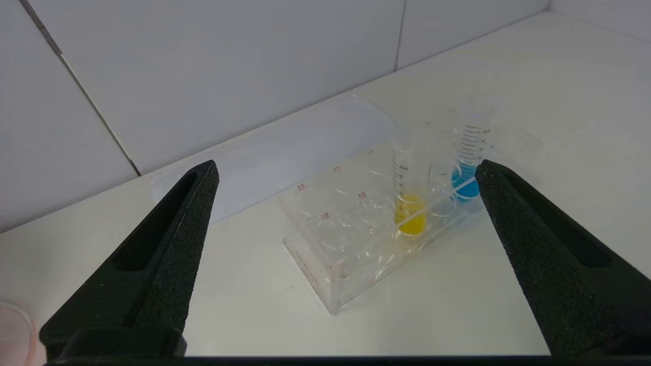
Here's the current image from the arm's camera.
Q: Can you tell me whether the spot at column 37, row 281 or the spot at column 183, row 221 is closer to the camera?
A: In this photo, of the spot at column 37, row 281 and the spot at column 183, row 221, the one closer to the camera is the spot at column 183, row 221.
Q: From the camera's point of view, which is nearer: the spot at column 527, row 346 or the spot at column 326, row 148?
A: Of the spot at column 527, row 346 and the spot at column 326, row 148, the camera is closer to the spot at column 527, row 346.
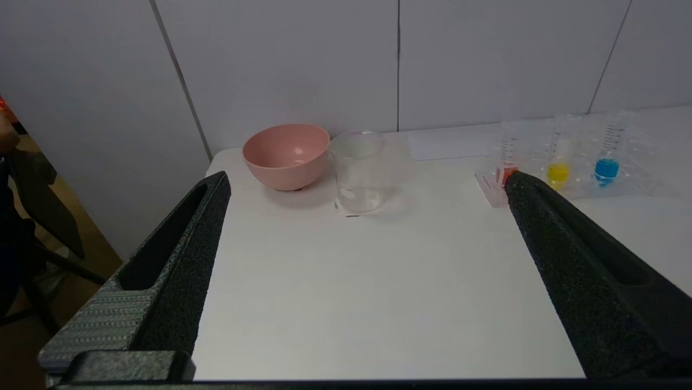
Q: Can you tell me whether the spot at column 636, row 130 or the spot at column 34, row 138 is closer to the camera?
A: In this photo, of the spot at column 636, row 130 and the spot at column 34, row 138, the one closer to the camera is the spot at column 636, row 130.
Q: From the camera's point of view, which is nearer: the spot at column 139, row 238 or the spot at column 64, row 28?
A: Of the spot at column 139, row 238 and the spot at column 64, row 28, the camera is closer to the spot at column 64, row 28.
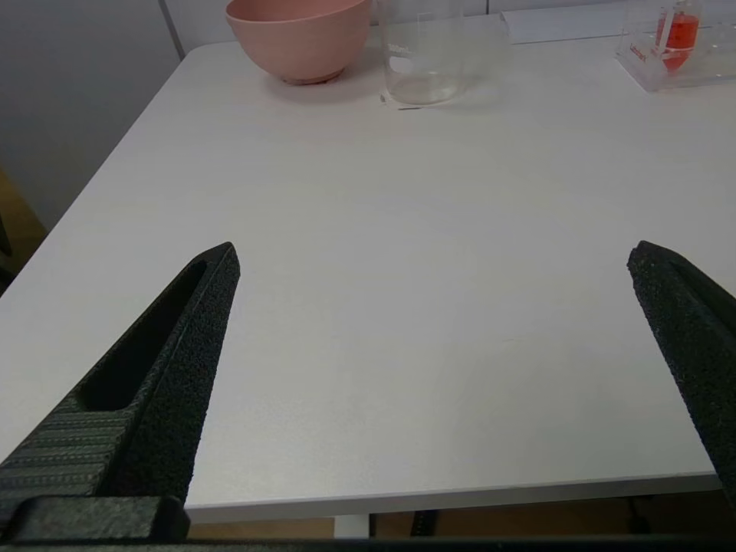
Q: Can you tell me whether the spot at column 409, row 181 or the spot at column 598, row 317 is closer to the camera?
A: In this photo, of the spot at column 409, row 181 and the spot at column 598, row 317, the one closer to the camera is the spot at column 598, row 317.
